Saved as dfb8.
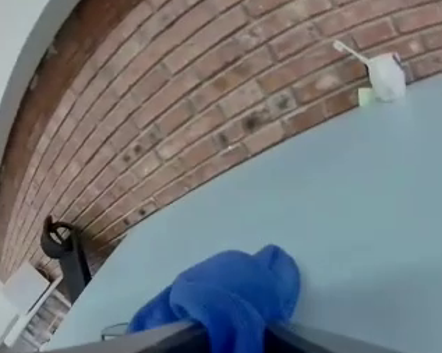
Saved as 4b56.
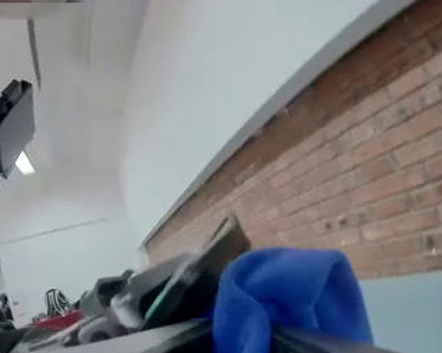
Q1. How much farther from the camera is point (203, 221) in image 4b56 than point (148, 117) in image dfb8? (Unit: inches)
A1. 35.9

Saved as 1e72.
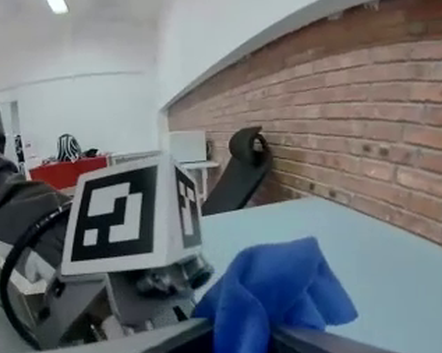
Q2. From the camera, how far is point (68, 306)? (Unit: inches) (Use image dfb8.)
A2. 46.9

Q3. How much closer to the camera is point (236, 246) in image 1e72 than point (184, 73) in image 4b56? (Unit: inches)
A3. 28.4

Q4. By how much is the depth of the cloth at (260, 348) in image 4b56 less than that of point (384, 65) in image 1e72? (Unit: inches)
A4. 17.1

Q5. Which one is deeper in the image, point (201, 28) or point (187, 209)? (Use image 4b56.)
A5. point (187, 209)

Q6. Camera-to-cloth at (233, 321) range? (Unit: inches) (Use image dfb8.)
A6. 3.4

